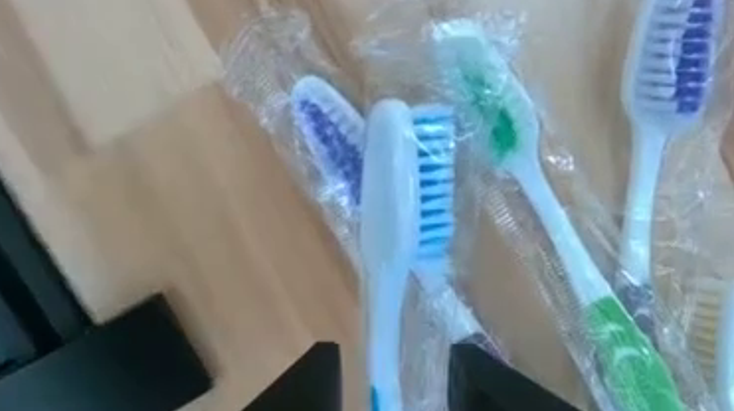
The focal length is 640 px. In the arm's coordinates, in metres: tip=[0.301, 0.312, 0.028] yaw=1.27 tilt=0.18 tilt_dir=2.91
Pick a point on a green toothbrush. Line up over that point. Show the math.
Green toothbrush: at (560, 234)
Going straight down, the gripper lands at: (386, 330)
Offset right in the picture ≈ 0.039 m
Offset up in the picture ≈ 0.018 m
Picture right, in the arm's axes = (cos(yaw), sin(yaw)) = (cos(1.27), sin(1.27)) = (0.296, 0.955)
Picture up, in the arm's axes = (-sin(yaw), cos(yaw)) = (-0.955, 0.296)
Move = offset right · picture right + offset up · picture up = 0.039 · (0.296, 0.955) + 0.018 · (-0.955, 0.296) = (-0.006, 0.043) m
New position = tip + move = (0.301, 0.312) + (-0.006, 0.043) = (0.295, 0.355) m
Length of the move = √((-0.006)² + 0.043²) = 0.043 m
Lined up already (within 0.02 m)? 0.043 ≥ 0.02, so no
